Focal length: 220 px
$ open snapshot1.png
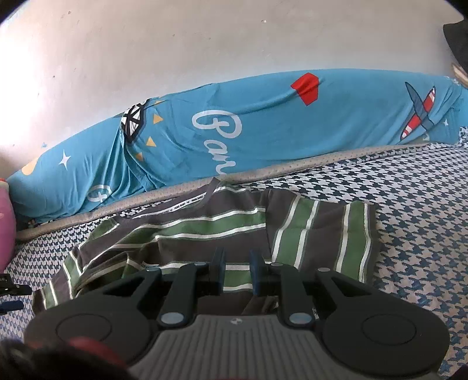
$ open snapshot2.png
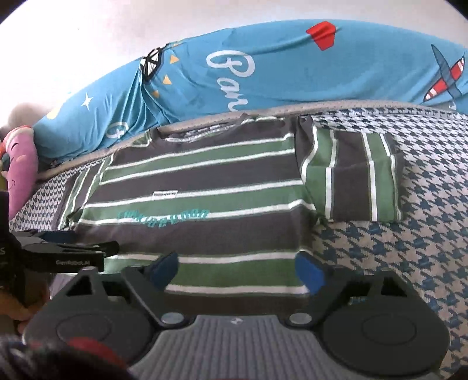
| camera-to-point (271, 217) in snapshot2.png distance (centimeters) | 21.3 |
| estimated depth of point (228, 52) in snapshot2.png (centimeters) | 31.9 |
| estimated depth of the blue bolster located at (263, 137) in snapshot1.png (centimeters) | 36.9 |
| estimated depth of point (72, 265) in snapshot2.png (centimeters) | 15.7 |
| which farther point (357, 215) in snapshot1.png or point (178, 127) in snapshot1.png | point (178, 127) in snapshot1.png |
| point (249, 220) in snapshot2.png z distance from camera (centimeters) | 22.0 |
